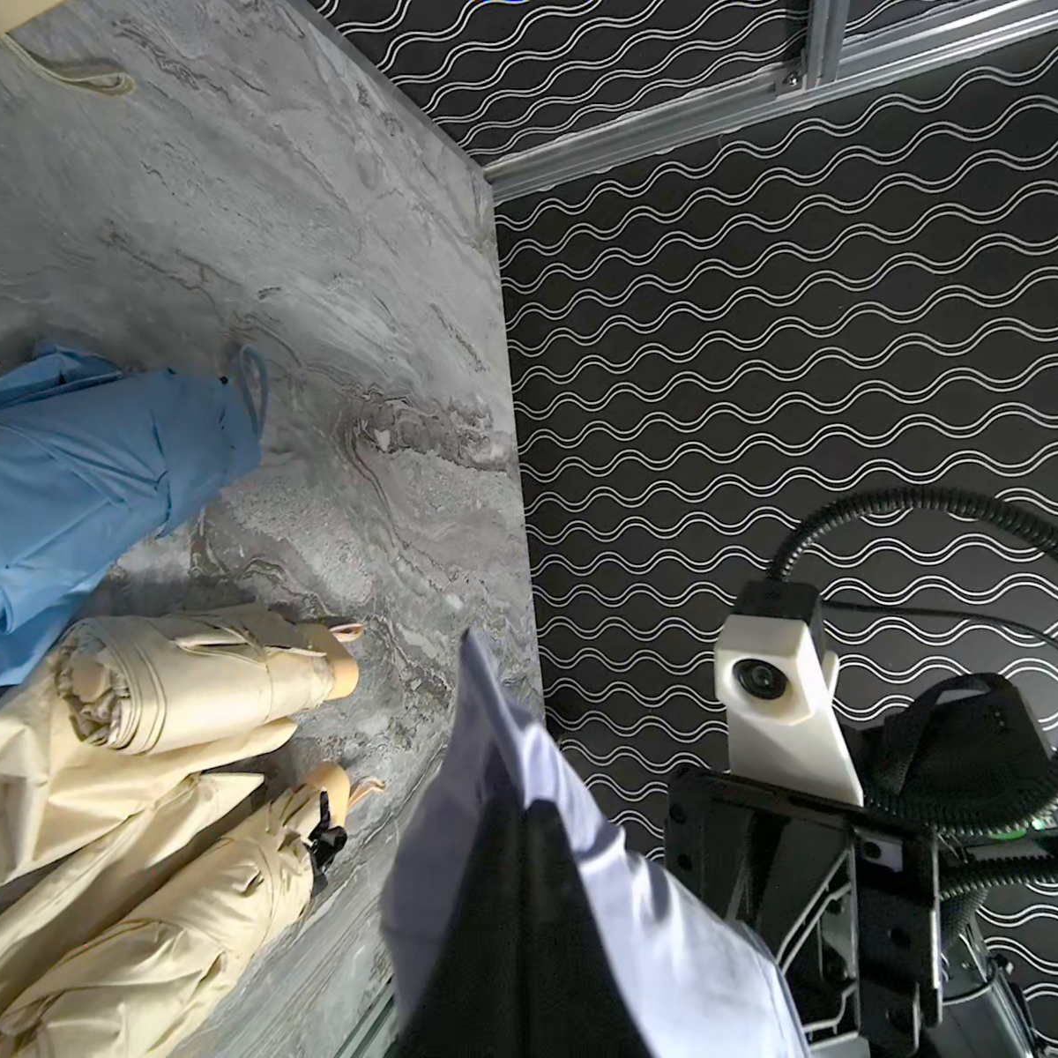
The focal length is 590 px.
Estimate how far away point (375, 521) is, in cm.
49.0
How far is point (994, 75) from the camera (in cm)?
61.5
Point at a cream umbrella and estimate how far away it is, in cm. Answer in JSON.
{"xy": [124, 997], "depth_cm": 23.5}
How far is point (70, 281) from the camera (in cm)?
28.5
